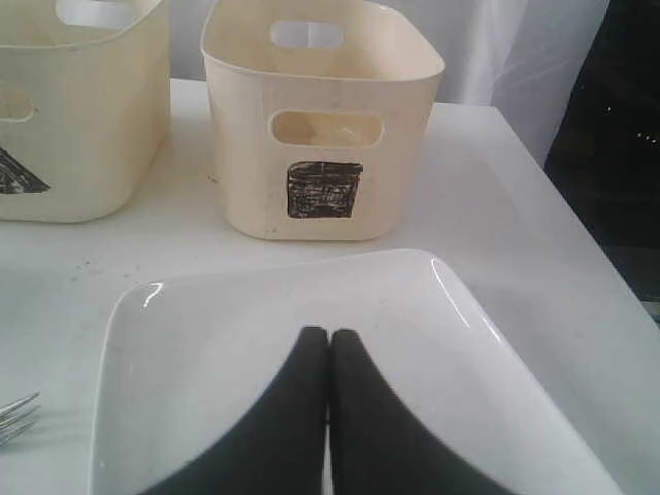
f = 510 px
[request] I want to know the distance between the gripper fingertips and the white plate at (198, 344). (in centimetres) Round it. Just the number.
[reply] 24
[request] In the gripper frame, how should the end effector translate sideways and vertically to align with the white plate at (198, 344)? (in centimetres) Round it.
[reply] left: 8, down: 12
